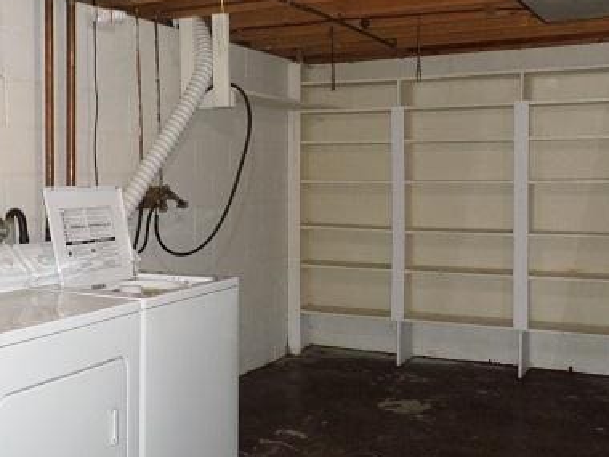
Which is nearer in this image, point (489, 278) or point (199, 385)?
point (199, 385)

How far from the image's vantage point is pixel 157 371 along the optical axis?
8.91ft

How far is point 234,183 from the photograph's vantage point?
4.70m

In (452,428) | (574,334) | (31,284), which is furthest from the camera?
(574,334)

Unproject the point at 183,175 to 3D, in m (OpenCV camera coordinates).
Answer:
(-0.67, -0.30, 4.25)

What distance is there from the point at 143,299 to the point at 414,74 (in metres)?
3.17

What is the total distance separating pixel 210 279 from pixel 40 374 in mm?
985

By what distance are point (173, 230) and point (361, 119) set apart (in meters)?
1.88

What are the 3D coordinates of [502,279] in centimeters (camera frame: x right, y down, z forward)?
(131, 34, 510)

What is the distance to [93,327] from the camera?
7.93 feet

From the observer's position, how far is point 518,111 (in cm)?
464

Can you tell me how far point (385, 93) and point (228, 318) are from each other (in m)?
2.75

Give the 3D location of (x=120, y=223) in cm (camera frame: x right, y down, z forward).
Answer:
(-79, -2, 327)

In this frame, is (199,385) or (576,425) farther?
(576,425)

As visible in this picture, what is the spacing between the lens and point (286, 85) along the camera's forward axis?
17.5ft

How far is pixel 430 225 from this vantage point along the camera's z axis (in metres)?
5.33

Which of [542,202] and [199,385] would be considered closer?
[199,385]

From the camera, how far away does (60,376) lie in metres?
2.28

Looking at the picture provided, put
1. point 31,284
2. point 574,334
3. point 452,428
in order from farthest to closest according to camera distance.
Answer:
point 574,334 → point 452,428 → point 31,284

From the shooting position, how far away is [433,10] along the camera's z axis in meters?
3.87

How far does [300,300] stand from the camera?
548 centimetres

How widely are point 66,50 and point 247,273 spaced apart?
203 centimetres

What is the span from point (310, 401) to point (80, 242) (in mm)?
1858
